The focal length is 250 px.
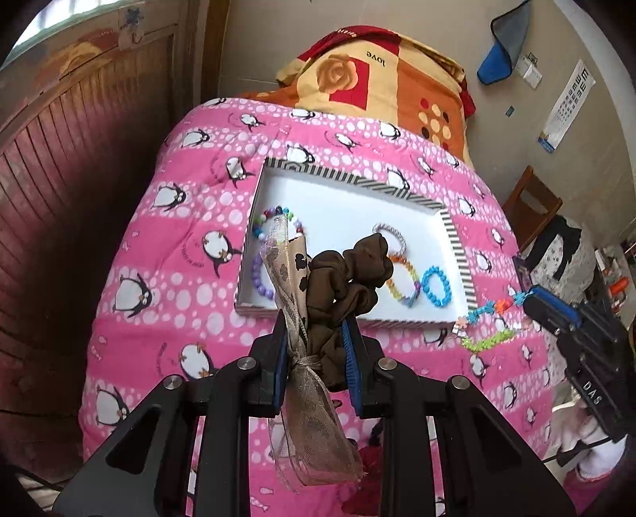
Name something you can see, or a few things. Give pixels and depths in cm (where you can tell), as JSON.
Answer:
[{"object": "sheer beige ribbon", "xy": [301, 377], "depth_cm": 9.6}, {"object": "plastic bead bracelet", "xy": [491, 322]}]

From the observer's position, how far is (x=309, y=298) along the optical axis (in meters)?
0.10

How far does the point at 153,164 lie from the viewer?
475 mm

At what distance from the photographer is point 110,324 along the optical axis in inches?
7.54

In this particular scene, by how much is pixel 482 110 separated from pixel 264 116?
78.0 cm

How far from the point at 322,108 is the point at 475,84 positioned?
0.59m

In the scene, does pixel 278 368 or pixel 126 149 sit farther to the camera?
pixel 126 149

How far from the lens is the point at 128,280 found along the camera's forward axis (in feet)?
0.72

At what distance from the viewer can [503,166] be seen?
2.622 feet

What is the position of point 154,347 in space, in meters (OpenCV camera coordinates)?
(-0.164, 0.089, 0.200)

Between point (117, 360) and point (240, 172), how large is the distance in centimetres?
30.7

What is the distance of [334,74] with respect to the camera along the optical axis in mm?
458

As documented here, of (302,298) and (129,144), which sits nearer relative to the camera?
(302,298)

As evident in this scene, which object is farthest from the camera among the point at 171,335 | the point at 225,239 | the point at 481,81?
the point at 481,81

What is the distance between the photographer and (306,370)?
9.7 cm

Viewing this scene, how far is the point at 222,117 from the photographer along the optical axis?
15.09 inches

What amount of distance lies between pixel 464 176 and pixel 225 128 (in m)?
0.56

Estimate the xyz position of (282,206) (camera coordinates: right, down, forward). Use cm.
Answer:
(-4.5, -7.4, 33.4)
